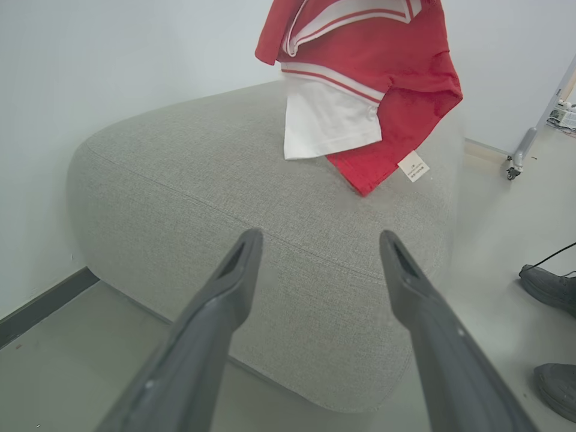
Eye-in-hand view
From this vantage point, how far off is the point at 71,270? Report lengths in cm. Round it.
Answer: It's roughly 57 centimetres from the lens.
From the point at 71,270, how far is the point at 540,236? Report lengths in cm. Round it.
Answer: About 147 centimetres apart.
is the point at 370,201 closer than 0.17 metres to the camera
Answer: No
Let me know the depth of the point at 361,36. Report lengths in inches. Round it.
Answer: I'd say 13 inches.
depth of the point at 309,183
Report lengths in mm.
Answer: Estimated at 371 millimetres.
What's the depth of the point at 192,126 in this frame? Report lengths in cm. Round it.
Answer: Maybe 45 centimetres.
